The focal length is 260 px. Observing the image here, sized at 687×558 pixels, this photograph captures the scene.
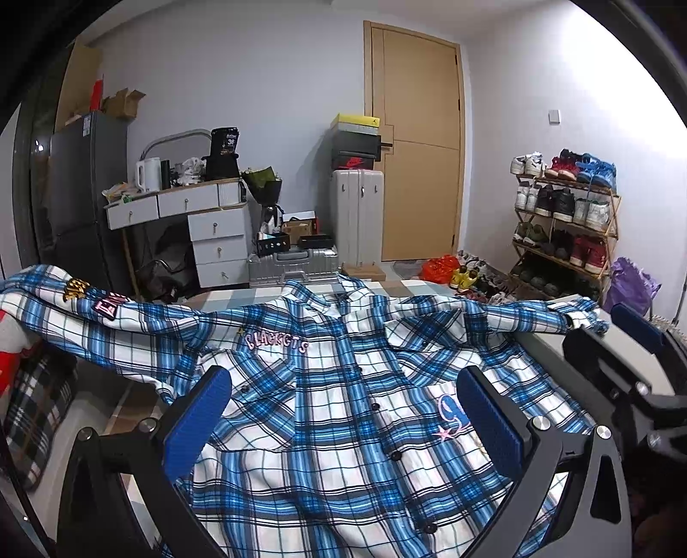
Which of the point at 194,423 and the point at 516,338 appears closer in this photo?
the point at 194,423

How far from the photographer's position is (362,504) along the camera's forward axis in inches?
7.25

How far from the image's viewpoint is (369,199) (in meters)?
1.43

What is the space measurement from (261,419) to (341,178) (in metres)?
1.32

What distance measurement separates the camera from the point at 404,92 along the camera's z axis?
1.54 metres

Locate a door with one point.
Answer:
(421, 142)

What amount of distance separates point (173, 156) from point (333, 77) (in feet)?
4.03

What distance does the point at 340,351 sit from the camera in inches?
15.61

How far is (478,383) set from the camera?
89 millimetres

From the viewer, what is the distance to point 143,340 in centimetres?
24.8

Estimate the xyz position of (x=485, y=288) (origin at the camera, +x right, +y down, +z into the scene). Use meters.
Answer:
(0.889, -0.015, 1.489)

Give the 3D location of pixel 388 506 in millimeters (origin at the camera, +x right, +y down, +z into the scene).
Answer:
(42, 202, 184)

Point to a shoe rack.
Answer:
[563, 223]

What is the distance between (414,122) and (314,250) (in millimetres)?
1349

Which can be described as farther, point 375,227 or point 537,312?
point 375,227

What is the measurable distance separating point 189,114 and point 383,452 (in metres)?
2.04

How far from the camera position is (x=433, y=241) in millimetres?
2165

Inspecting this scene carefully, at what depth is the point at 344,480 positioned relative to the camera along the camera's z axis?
210 millimetres

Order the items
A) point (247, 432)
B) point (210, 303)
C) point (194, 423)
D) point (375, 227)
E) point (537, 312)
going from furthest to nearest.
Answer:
point (375, 227), point (210, 303), point (537, 312), point (247, 432), point (194, 423)
